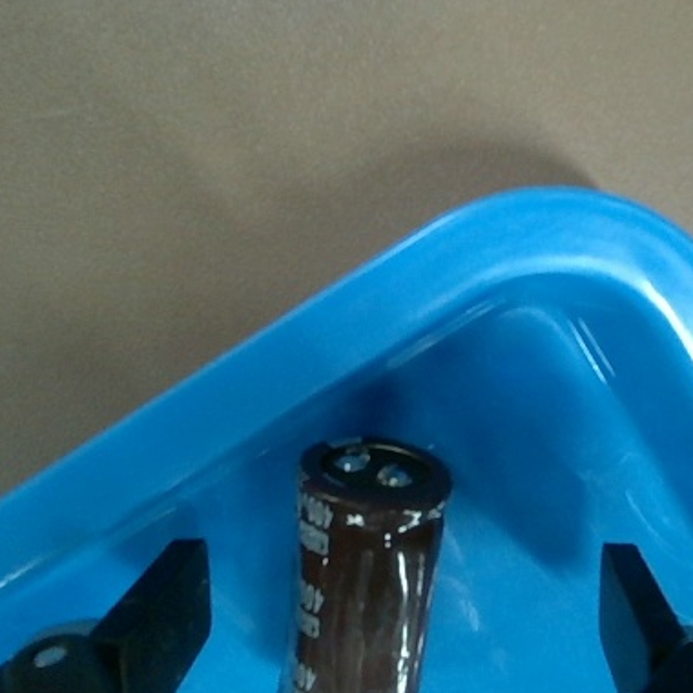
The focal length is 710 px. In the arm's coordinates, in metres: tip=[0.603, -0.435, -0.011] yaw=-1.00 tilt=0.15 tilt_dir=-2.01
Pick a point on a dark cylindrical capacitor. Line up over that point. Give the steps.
Dark cylindrical capacitor: at (372, 496)
Where the gripper would land: (404, 585)
Error right in the image ≈ -0.006 m
Error up in the image ≈ 0.039 m
Image right, in the arm's axes = (cos(yaw), sin(yaw)) = (cos(-1.00), sin(-1.00)) = (0.540, -0.841)
Image up, in the arm's axes = (-sin(yaw), cos(yaw)) = (0.841, 0.540)
Move = error right × image right + error up × image up = -0.006 × (0.540, -0.841) + 0.039 × (0.841, 0.540) = (0.030, 0.026) m
Goal = tip + move = (0.603, -0.435) + (0.030, 0.026) = (0.633, -0.409) m
Distance to move = √(0.030² + 0.026²) = 0.040 m
Lined up before the move (within 0.02 m)? 0.040 ≥ 0.02, so no
